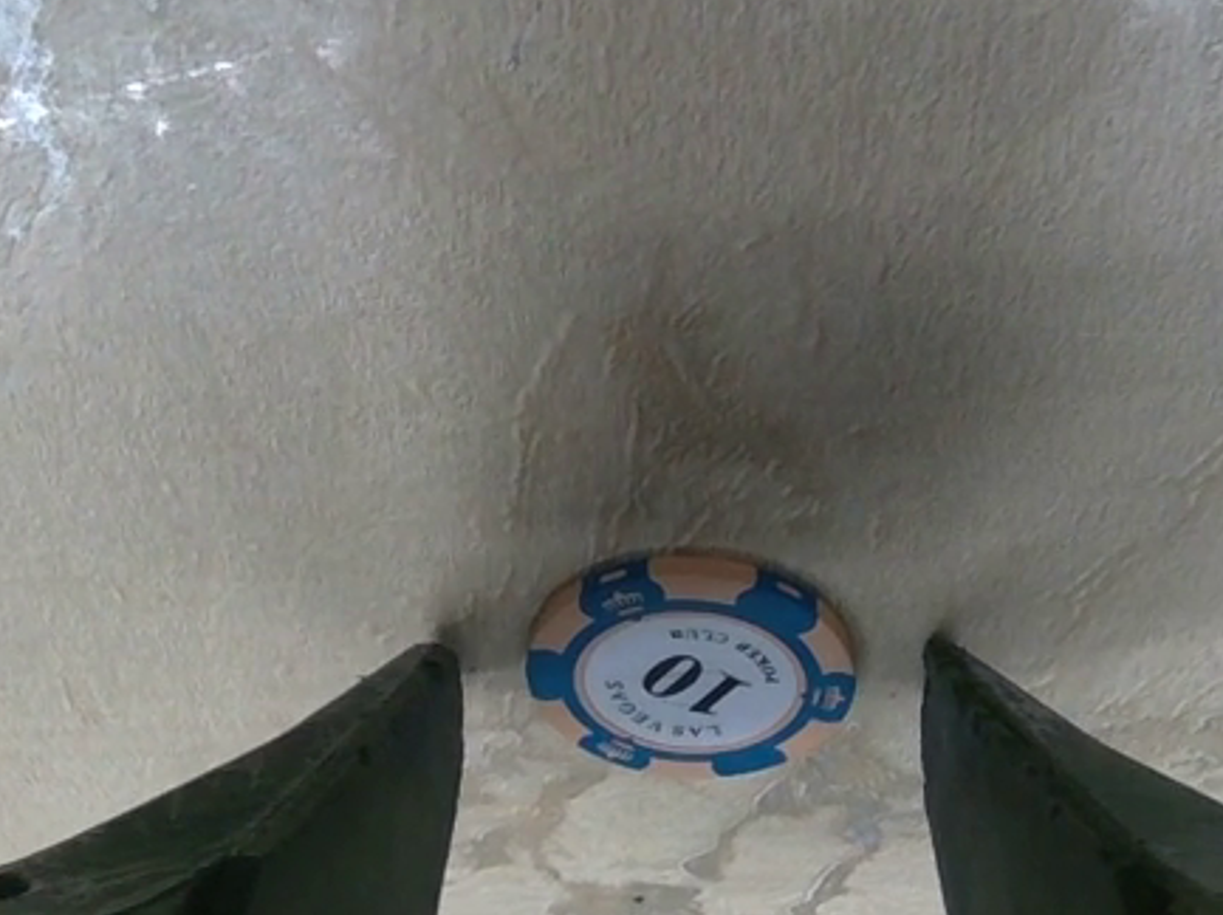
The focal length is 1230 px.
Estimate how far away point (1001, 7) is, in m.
0.095
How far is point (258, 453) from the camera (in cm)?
13.0
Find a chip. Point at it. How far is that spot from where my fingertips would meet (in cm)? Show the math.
Where the fingertips would meet: at (690, 686), depth ≈ 14.8 cm
Chip: at (687, 662), depth ≈ 14.6 cm
Ahead = object depth − fingertip depth = 14.6 − 14.8 = -0.2 cm
Right of the fingertips ≈ 0.0 cm
Down from the fingertips ≈ -0.3 cm
Distance = √(ahead² + right² + down²) = √((-0.2)² + 0.0² + (-0.3)²) = 0.4 cm
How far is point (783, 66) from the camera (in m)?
0.099
